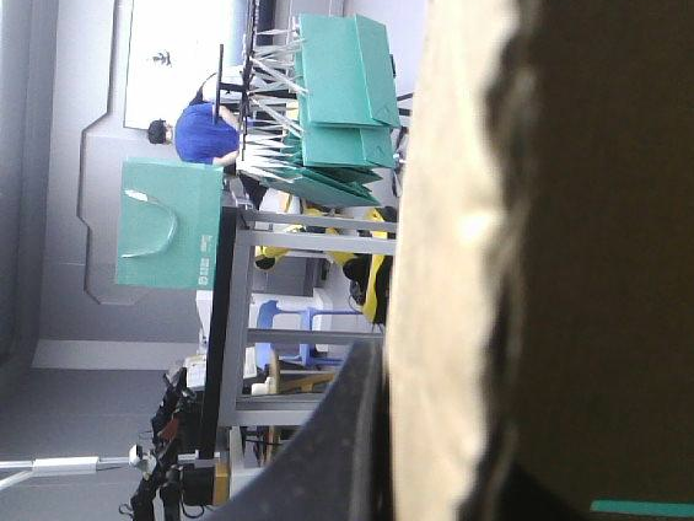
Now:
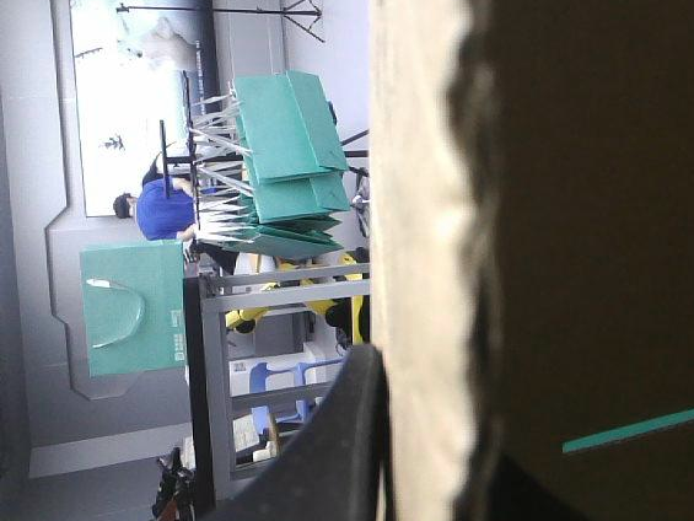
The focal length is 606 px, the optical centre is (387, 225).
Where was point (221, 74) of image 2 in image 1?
[278, 6]
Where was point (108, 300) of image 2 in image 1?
[143, 213]
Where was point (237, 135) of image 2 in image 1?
[294, 73]
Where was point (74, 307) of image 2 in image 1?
[99, 213]
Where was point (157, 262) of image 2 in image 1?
[197, 185]
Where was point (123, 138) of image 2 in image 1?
[172, 55]
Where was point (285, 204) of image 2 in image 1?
[331, 151]
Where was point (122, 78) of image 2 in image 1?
out of view
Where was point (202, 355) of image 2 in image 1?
[228, 284]
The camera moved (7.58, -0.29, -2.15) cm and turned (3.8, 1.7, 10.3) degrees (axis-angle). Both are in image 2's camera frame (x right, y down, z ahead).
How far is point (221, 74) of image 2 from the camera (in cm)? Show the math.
Same point in image 1: (278, 6)
Lens distortion: small
With the camera's turn undone = (278, 6) rotated by (-3.8, -1.7, -10.3) degrees = (228, 73)
Disparity in x = 228 - 221 = 7 px, too small to triangulate
Estimated depth ~ 590.0 cm
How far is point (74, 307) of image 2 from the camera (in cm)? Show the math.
Same point in image 1: (99, 213)
Lens distortion: small
With the camera's turn undone = (99, 213) rotated by (-3.8, -1.7, -10.3) degrees = (82, 307)
Disparity in x = 82 - 74 = 8 px, too small to triangulate
Estimated depth ~ 580.2 cm
